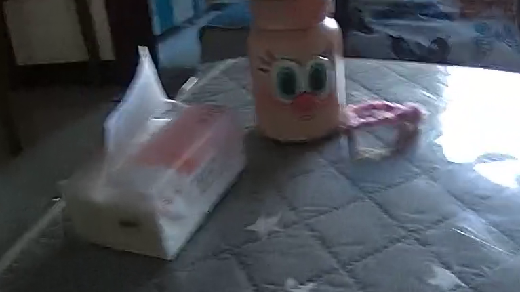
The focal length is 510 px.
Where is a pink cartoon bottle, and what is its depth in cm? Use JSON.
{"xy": [295, 49], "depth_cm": 39.1}
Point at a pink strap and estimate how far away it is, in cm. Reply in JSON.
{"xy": [383, 117], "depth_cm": 44.6}
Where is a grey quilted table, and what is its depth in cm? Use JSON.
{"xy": [363, 225], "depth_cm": 34.2}
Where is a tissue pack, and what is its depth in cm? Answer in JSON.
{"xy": [158, 178], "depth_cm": 30.1}
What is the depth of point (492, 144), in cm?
43.0
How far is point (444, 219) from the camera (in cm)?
34.5
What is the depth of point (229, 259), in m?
0.32
